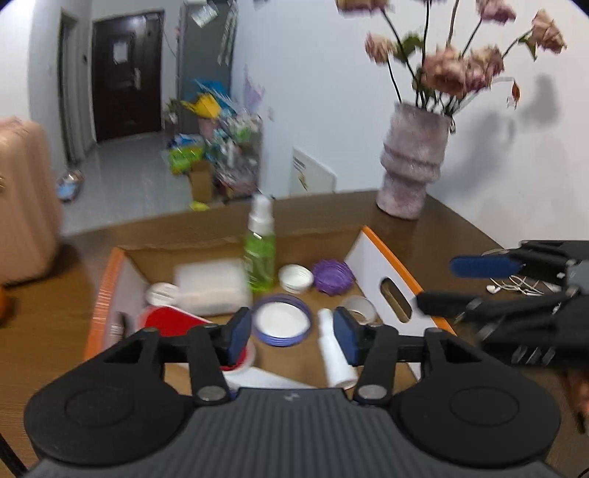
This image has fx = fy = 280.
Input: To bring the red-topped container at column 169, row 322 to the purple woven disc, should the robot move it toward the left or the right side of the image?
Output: right
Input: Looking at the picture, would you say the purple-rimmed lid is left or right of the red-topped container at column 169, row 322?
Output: right
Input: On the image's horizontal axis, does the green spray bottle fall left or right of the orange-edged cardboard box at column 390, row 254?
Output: left
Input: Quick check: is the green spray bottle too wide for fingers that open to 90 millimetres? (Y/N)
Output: N
